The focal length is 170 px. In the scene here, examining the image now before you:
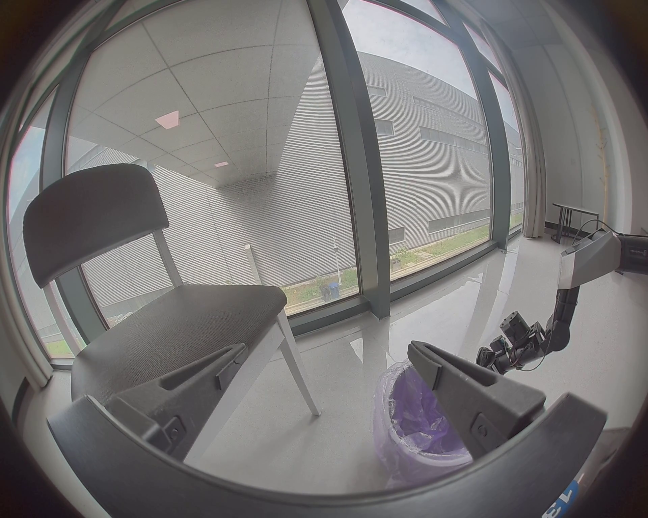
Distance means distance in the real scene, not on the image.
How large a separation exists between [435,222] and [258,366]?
1.111m

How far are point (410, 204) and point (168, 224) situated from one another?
101.3cm

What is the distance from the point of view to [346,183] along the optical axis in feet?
2.313

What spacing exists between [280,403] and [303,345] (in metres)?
0.264

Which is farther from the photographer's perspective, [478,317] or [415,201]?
[415,201]

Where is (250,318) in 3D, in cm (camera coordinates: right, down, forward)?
(-9.8, 7.7, 21.5)

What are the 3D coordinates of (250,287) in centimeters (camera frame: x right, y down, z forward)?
(-13.1, 4.9, 29.5)

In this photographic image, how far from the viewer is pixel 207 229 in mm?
595

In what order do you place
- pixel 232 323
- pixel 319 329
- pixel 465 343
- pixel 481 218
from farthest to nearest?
pixel 481 218
pixel 319 329
pixel 465 343
pixel 232 323

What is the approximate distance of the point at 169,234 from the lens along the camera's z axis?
548mm

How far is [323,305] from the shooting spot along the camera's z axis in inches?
33.07

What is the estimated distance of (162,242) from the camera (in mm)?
370

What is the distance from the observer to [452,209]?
3.122 ft

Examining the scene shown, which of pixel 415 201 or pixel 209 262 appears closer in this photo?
pixel 209 262

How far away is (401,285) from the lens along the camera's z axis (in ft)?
2.935

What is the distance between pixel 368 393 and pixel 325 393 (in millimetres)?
139

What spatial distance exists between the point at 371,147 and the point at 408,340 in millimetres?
752

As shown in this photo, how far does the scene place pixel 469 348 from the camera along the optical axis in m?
0.489

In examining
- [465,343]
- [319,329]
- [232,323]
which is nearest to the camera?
[232,323]

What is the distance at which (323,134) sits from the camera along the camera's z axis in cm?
61.9

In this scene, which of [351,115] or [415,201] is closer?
[351,115]

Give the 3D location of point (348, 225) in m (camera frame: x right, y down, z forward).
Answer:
(0.110, -0.154, 0.763)

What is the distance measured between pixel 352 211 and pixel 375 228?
0.518 feet
